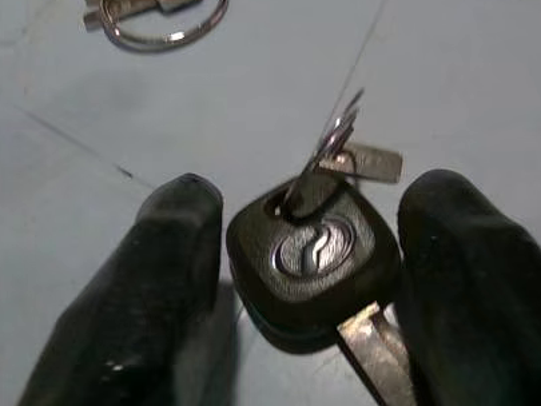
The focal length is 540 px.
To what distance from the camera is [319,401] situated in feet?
0.364

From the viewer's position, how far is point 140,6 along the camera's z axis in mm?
172

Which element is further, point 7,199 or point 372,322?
point 7,199

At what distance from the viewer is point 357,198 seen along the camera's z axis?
0.121m

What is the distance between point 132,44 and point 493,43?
10.8cm

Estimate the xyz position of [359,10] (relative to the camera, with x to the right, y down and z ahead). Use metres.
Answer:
(0.027, -0.059, 0.162)

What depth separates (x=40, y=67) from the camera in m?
0.166

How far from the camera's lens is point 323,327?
110mm

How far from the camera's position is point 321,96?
147 mm

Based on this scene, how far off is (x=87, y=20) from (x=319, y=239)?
0.370ft

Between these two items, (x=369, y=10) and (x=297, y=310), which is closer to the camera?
(x=297, y=310)

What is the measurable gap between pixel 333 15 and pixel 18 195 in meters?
0.105

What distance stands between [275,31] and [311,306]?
91 mm

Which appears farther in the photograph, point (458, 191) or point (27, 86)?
point (27, 86)

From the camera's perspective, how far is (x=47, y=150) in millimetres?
151

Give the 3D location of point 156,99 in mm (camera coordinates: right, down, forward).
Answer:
(-33, -30, 154)

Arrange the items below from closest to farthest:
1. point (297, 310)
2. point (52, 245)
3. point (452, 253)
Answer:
point (452, 253), point (297, 310), point (52, 245)

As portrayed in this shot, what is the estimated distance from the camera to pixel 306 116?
144 millimetres

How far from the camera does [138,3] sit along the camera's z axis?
17.1 cm

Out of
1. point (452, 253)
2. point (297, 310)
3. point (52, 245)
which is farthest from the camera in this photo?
point (52, 245)

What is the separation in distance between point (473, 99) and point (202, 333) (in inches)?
3.90

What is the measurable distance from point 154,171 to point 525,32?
0.112 m

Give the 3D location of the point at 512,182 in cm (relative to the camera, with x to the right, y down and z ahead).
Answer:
(5.8, -0.5, 12.9)
